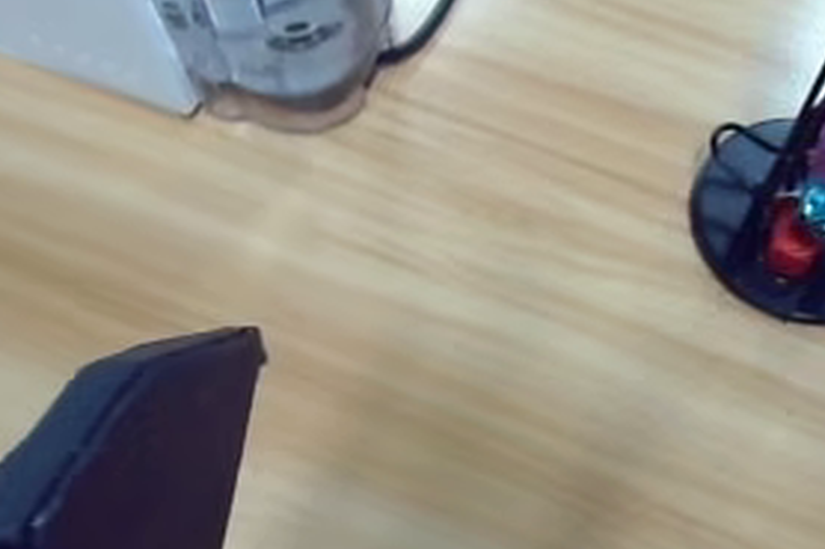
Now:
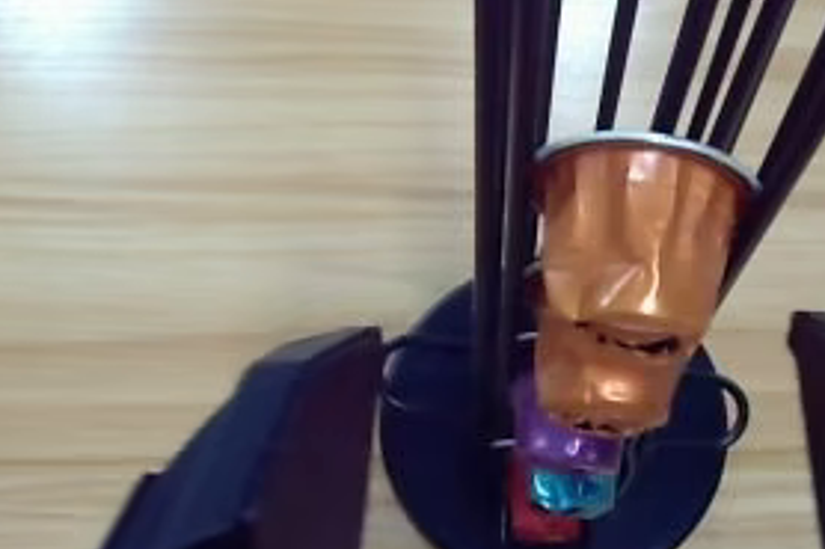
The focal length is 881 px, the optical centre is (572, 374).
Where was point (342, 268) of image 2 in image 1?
[701, 87]
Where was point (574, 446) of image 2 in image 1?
out of view
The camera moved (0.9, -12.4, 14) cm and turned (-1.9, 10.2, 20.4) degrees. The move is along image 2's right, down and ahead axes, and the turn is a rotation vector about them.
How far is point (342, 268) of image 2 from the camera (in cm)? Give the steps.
In image 1: (701, 87)
Lens distortion: small
Without the rotation = (701, 87) rotated by (1.9, -10.2, -20.4) degrees = (433, 55)
Disparity in y = 55 - 268 = -213 px
Pixels from centre = 55 - 374 = -319 px
Depth = (focal length × move down - pixels from centre × move ahead) / disparity = (881 × (-12.4) - (-319) × 14) / (-213) = (-10924.4 - (-4466)) / (-213) = -6458.4 / (-213) = 30.3 cm
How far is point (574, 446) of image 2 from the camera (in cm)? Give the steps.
In image 1: out of view, so can't triangulate
Depth by eye ≈ 17.7 cm
